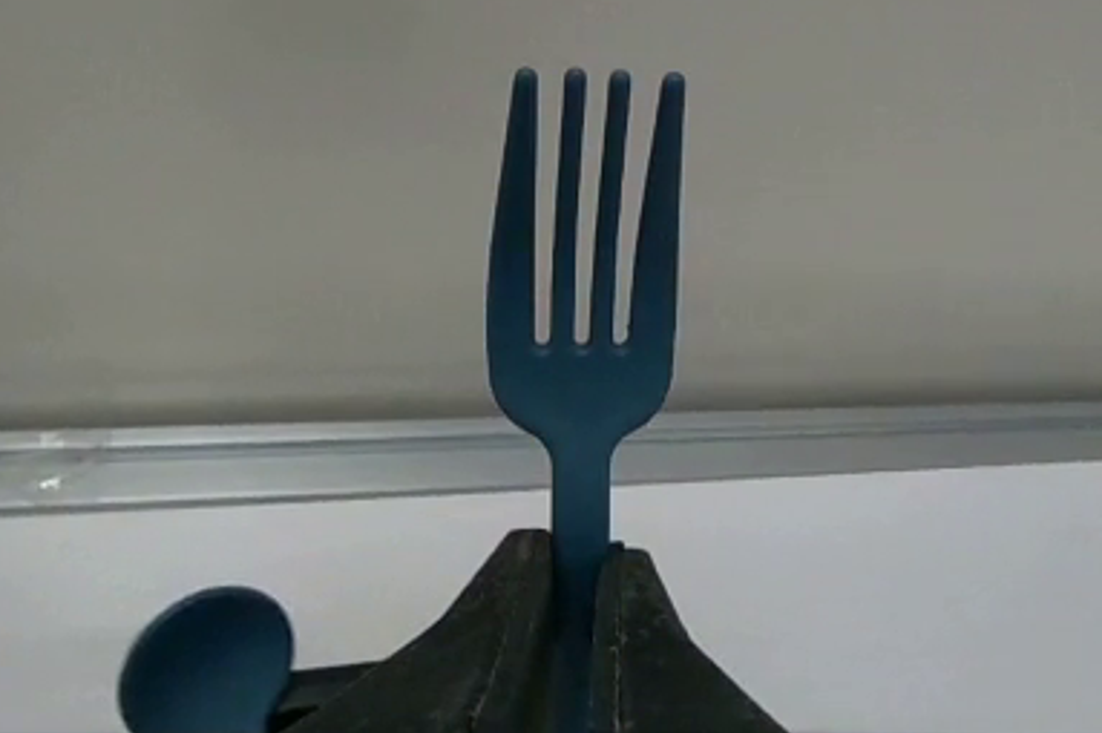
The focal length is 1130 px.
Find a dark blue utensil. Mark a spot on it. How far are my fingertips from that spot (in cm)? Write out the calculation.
Where the fingertips would meet: at (575, 574), depth ≈ 14.9 cm
Dark blue utensil: at (208, 668), depth ≈ 25.2 cm
Ahead = object depth - fingertip depth = 25.2 - 14.9 = 10.3 cm
Right of the fingertips ≈ -8.6 cm
Down from the fingertips ≈ 3.3 cm
Distance = √(ahead² + right² + down²) = √(10.3² + (-8.6)² + 3.3²) = 13.8 cm
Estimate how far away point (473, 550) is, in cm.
46.9
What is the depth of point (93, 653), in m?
0.408
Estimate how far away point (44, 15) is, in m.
0.341
